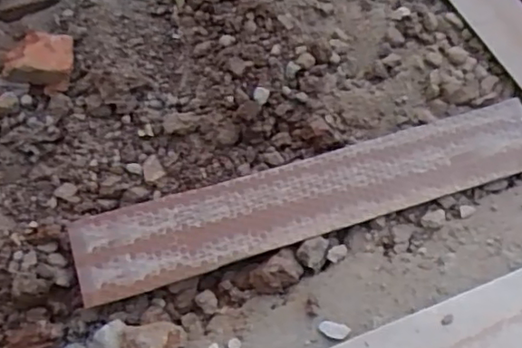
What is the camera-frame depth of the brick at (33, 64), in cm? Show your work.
Opposite edges: (3, 64), (74, 63)
True size parallel to the image plane ≈ 8.5 cm
Size in the image = √((74 − 3)² + (64 − 63)²) = 71 px
Focal length ≈ 590 px
Depth = focal length × true size ÷ size in the image = 590 × 8.5 ÷ 71 = 70.6 cm
